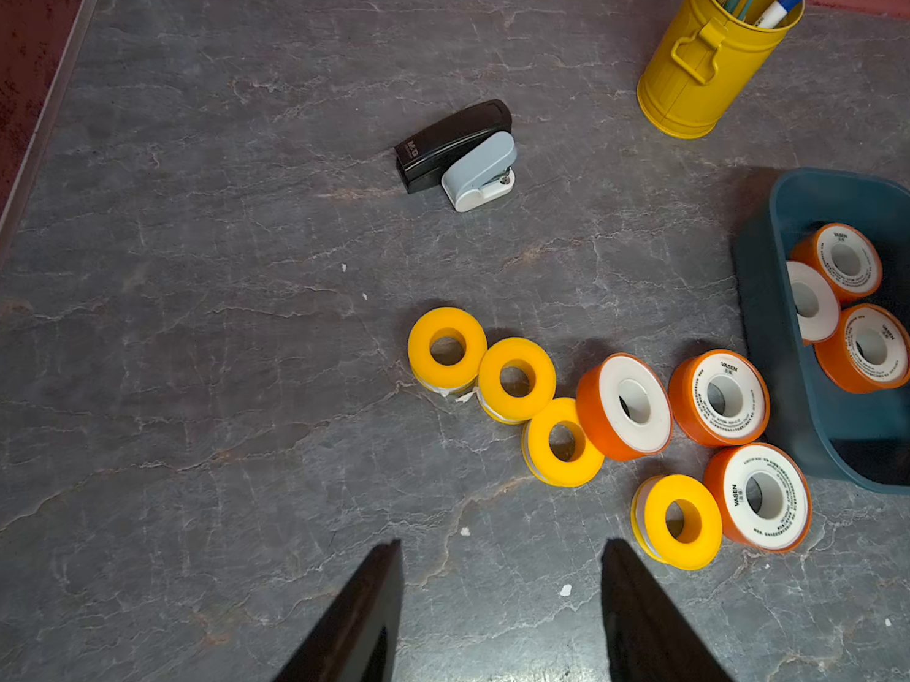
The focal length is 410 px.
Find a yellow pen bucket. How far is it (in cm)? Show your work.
Pixel: (706, 65)
Opposite edges: (667, 30), (751, 76)
Span in pixels = √((751 − 667)² + (76 − 30)²) = 96 px
Physical span ≈ 8.4 cm
Distance = focal length × physical span ÷ span in pixels = 410 × 8.4 ÷ 96 = 35.9 cm
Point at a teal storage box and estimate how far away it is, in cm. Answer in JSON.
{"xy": [909, 453], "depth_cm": 35.1}
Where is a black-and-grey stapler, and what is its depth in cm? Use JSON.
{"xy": [462, 153], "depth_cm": 34.6}
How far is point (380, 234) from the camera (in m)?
0.35
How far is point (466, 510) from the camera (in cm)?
29.4
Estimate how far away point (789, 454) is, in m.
0.32
